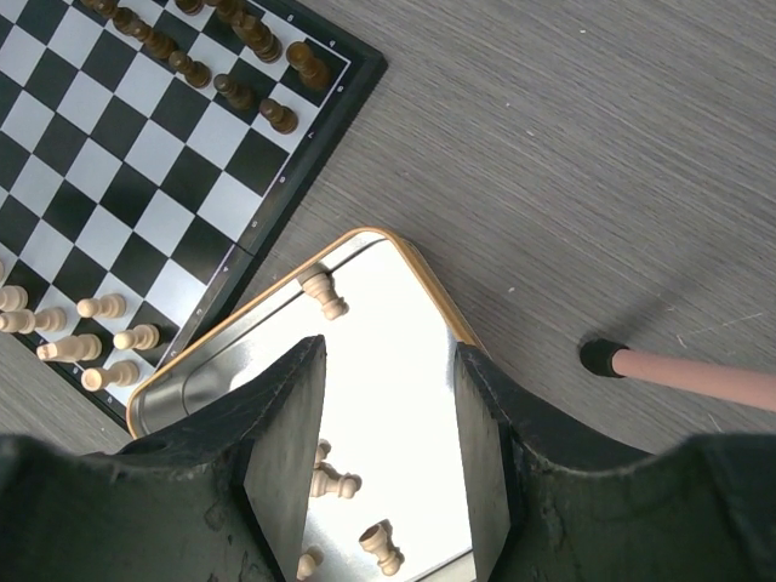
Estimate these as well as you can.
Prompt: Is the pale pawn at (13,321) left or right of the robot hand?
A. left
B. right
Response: A

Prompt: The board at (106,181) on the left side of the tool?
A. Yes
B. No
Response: A

